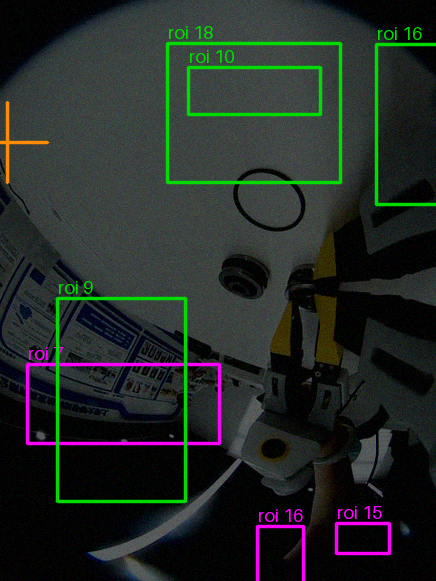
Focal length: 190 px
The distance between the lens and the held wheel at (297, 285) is 13 cm.
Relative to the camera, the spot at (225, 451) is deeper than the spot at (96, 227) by 302 cm.
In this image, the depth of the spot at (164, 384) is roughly 330 cm.
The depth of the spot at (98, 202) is 17 cm.
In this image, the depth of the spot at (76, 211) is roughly 22 cm.
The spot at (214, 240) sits 15 cm from the camera.
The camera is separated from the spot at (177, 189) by 12 cm.
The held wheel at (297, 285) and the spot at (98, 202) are 23 cm apart.
